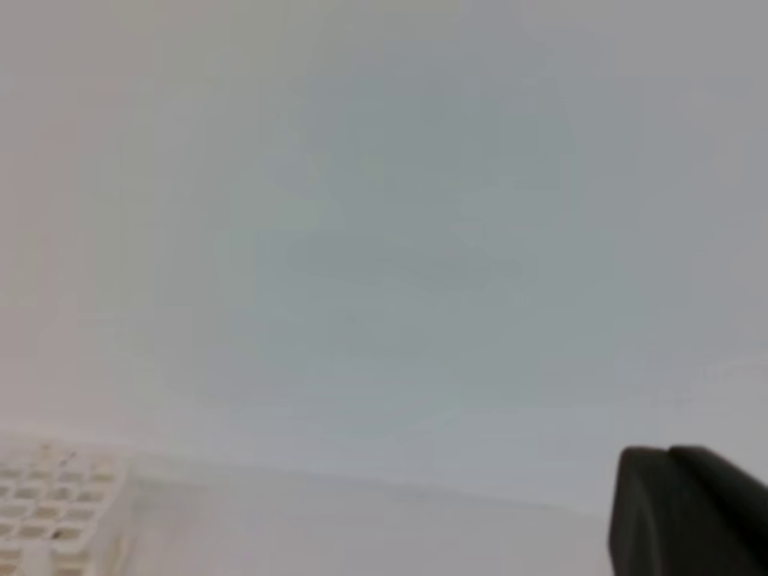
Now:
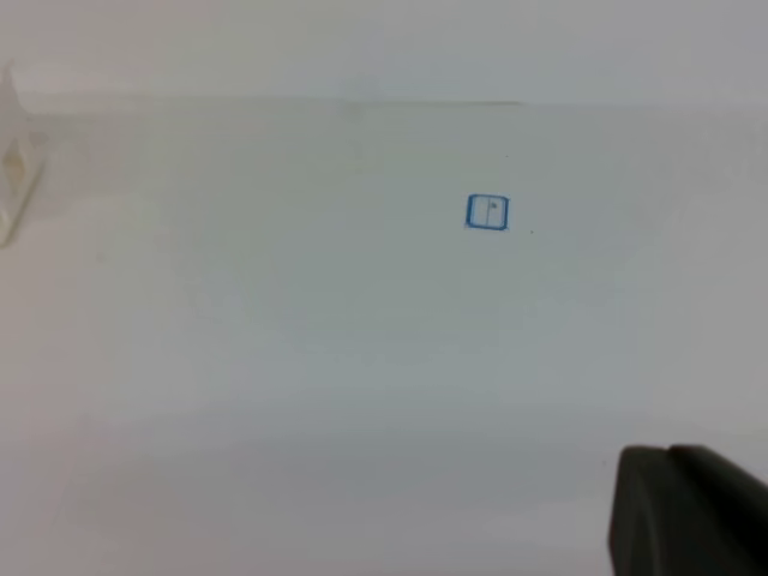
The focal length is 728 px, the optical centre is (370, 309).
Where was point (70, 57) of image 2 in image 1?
[172, 430]
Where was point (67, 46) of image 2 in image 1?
[172, 422]
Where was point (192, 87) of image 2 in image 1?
[271, 465]
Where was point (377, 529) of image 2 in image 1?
out of view
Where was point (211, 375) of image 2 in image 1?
out of view
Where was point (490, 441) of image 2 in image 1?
out of view
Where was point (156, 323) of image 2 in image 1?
out of view
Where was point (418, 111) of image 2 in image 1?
[469, 510]
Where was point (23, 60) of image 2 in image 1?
[132, 428]
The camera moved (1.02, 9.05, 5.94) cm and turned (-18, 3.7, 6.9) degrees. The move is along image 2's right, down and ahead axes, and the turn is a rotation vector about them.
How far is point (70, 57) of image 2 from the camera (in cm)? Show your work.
Same point in image 1: (172, 430)
Lens distortion: small
Corrected for the turn = (172, 430) rotated by (18, -3.7, -6.9) degrees = (124, 226)
Disparity in y = 226 - 57 = 169 px
Pixels from centre = 226 - 309 = -83 px
Depth = (focal length * move down - pixels from centre * move ahead) / disparity = (728 * 9.05 - (-83) * 5.94) / 169 = (6588.4 - (-493.02)) / 169 = 7081.42 / 169 = 41.9 cm
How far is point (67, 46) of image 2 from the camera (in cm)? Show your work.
Same point in image 1: (172, 422)
Lens distortion: small
Corrected for the turn = (172, 422) rotated by (18, -3.7, -6.9) degrees = (123, 218)
Disparity in y = 218 - 46 = 172 px
Pixels from centre = 218 - 309 = -91 px
Depth = (focal length * move down - pixels from centre * move ahead) / disparity = (728 * 9.05 - (-91) * 5.94) / 172 = (6588.4 - (-540.54)) / 172 = 7128.94 / 172 = 41.4 cm
